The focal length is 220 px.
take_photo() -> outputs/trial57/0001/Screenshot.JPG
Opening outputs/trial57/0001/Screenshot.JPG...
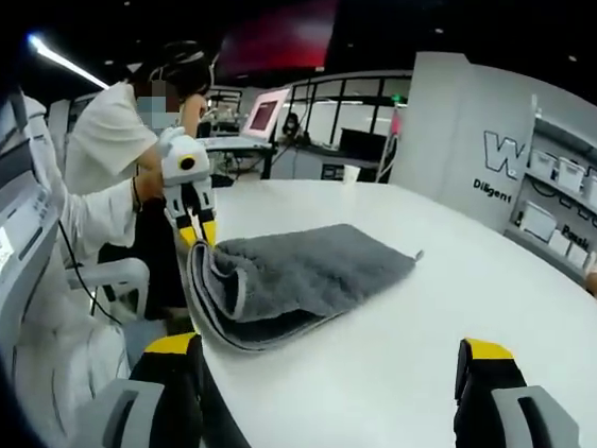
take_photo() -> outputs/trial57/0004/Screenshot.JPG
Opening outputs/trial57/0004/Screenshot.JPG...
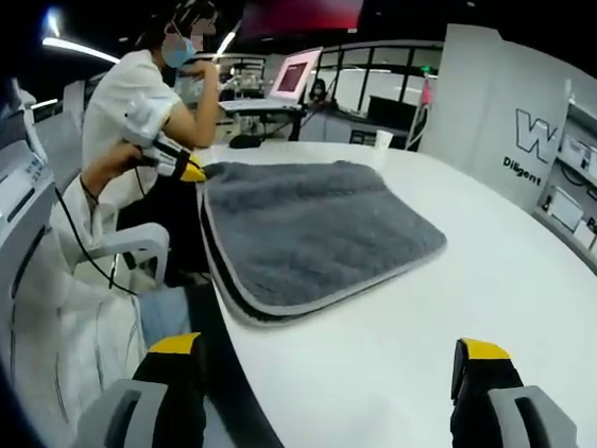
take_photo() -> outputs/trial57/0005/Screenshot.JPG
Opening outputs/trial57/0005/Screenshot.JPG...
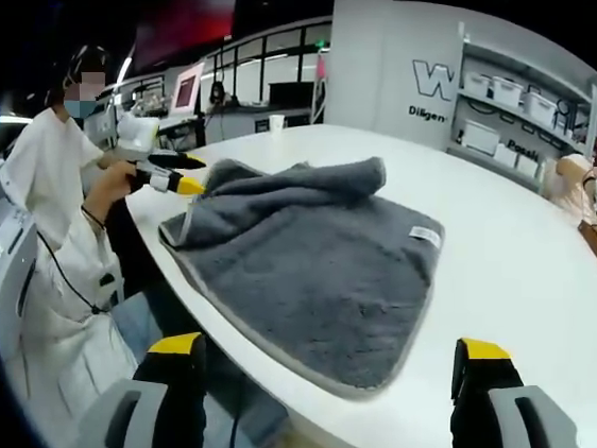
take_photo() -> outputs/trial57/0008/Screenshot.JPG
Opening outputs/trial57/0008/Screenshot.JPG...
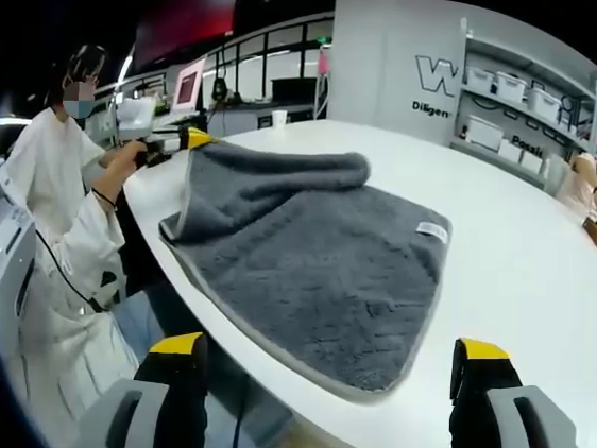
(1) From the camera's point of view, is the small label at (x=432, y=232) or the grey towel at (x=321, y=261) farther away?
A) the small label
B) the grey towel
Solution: A) the small label
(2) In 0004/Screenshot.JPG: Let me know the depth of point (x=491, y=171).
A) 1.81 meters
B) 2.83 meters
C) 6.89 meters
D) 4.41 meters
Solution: A) 1.81 meters
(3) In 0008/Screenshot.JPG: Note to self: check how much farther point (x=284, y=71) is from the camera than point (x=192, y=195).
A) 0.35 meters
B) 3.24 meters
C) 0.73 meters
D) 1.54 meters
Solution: B) 3.24 meters
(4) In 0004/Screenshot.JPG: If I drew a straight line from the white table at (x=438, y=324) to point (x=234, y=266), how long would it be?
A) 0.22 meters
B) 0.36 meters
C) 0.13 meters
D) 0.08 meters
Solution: A) 0.22 meters
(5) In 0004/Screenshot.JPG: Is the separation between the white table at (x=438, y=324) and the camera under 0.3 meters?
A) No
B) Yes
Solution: B) Yes
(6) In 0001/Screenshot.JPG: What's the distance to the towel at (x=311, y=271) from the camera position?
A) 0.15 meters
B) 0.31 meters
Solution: B) 0.31 meters
